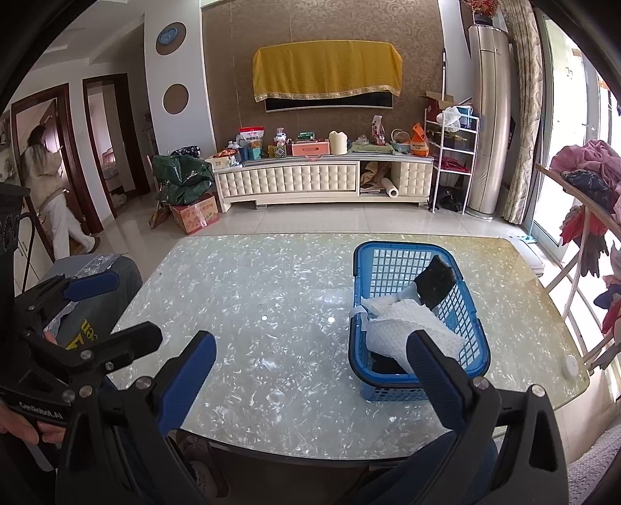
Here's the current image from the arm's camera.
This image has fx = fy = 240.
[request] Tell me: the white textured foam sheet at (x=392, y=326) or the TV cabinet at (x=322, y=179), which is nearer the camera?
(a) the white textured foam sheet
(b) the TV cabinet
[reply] a
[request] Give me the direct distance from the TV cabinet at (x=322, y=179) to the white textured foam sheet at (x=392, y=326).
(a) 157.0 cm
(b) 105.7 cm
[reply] a
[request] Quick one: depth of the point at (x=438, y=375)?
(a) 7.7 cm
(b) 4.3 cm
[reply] a
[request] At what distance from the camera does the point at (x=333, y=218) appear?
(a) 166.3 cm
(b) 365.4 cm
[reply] a
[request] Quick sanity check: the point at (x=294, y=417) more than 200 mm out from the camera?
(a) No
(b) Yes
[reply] b
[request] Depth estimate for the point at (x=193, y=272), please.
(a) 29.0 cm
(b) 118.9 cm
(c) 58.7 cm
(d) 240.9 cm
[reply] c
